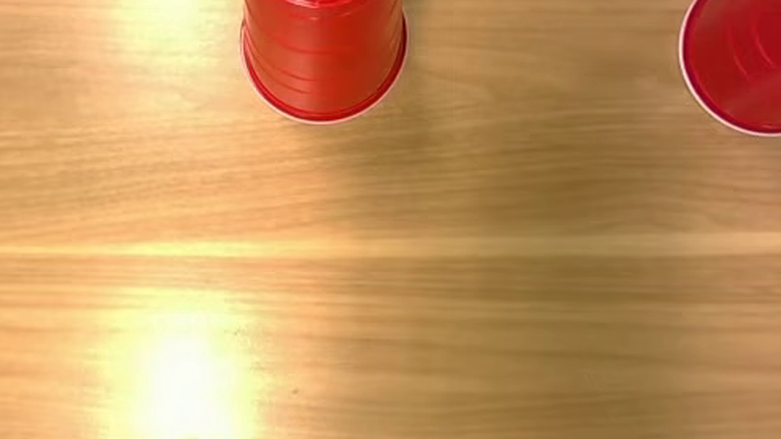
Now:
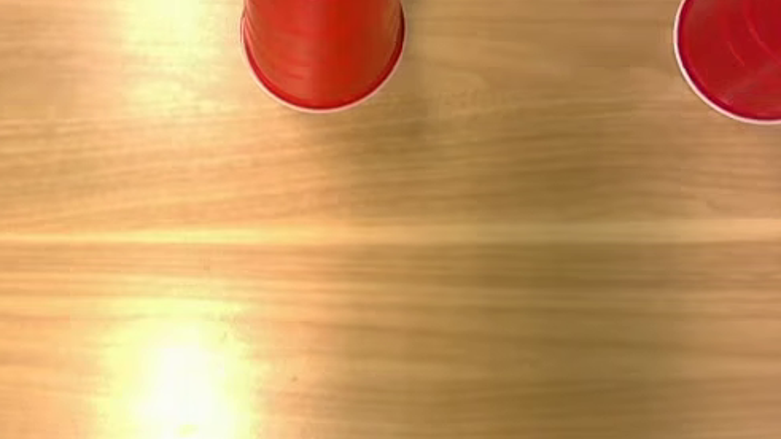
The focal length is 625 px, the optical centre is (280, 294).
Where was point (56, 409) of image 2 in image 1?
[59, 420]
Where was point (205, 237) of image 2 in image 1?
[206, 250]
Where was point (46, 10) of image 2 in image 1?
[44, 18]
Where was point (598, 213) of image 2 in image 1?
[601, 226]
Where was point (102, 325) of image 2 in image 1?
[104, 337]
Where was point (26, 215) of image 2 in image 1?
[26, 227]
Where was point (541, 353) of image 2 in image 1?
[541, 366]
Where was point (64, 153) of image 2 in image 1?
[64, 164]
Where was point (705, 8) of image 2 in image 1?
[711, 19]
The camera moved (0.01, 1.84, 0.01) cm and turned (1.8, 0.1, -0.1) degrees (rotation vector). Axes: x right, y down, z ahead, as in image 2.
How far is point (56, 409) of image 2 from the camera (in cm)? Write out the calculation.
Same point in image 1: (59, 420)
Lens distortion: small
Without the rotation = (59, 420) rotated by (-1.8, -0.1, 0.1) degrees = (56, 440)
Shift in y = 440 − 409 = 31 px
Pixels from centre = 440 − 294 = 146 px
Depth = (focal length × move down − pixels from centre × move ahead) / shift = (625 × 1.84 − 146 × 0.01) / 31 = (1150 − 1.46) / 31 = 1148.54 / 31 = 37.0 cm
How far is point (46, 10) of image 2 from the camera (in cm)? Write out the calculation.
Same point in image 1: (44, 18)
Lens distortion: small
Without the rotation = (44, 18) rotated by (-1.8, -0.1, 0.1) degrees = (46, 41)
Shift in y = 41 − 10 = 31 px
Pixels from centre = 41 − 294 = -253 px
Depth = (focal length × move down − pixels from centre × move ahead) / shift = (625 × 1.84 − (-253) × 0.01) / 31 = (1150 − (-2.53)) / 31 = 1152.53 / 31 = 37.2 cm
